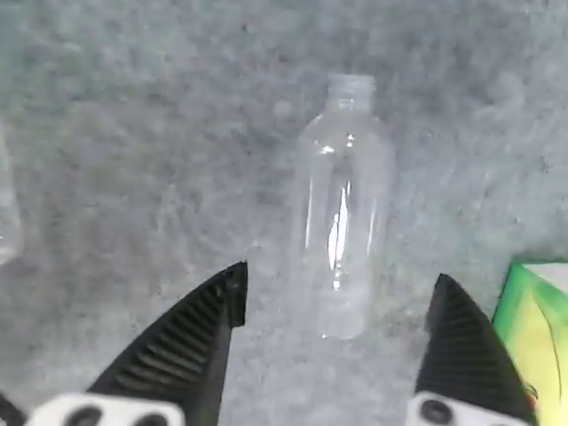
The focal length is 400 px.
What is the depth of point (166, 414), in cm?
7.5
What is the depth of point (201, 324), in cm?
10.2
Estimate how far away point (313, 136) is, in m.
0.189
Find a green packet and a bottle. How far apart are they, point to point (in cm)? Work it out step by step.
Green packet: pixel (531, 314), depth ≈ 21.5 cm
Bottle: pixel (346, 159), depth ≈ 19.5 cm
Difference across the image ≈ 12.9 cm
Depth difference = 21.5 - 19.5 = 2.0 cm
Straight-line distance = √(difference across the image² + depth difference²) = √(12.9² + 2.0²) = 13.1 cm
